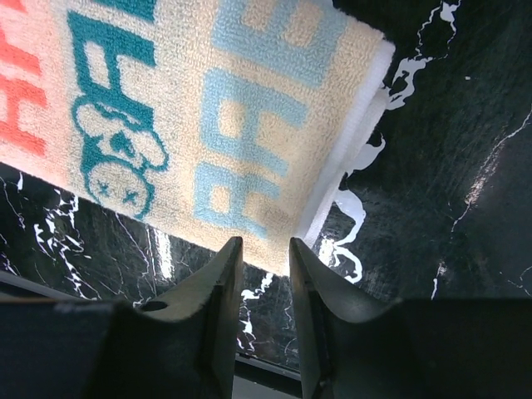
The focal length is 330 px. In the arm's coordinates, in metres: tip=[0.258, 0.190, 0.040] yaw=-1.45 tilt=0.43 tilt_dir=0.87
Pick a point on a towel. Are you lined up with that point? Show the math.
Towel: pixel (208, 120)
Spot straight below the gripper: (275, 224)
Error right in the image ≈ -0.027 m
Error up in the image ≈ 0.054 m
Image right, in the arm's axes = (cos(yaw), sin(yaw)) = (cos(-1.45), sin(-1.45)) = (0.121, -0.993)
Image up, in the arm's axes = (-sin(yaw), cos(yaw)) = (0.993, 0.121)
Move = error right × image right + error up × image up = -0.027 × (0.121, -0.993) + 0.054 × (0.993, 0.121) = (0.050, 0.033) m
Goal = tip + move = (0.258, 0.190) + (0.050, 0.033) = (0.308, 0.223) m
Distance to move = √(0.050² + 0.033²) = 0.060 m
Lined up (within 0.02 m)? 0.060 ≥ 0.02, so no
